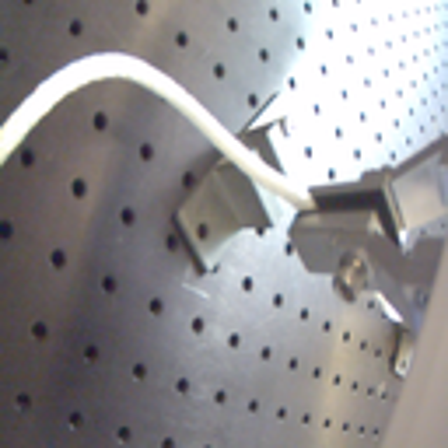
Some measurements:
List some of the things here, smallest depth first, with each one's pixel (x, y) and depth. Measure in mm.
gray metal bracket: [225, 204], 192 mm
gray metal bracket: [404, 351], 300 mm

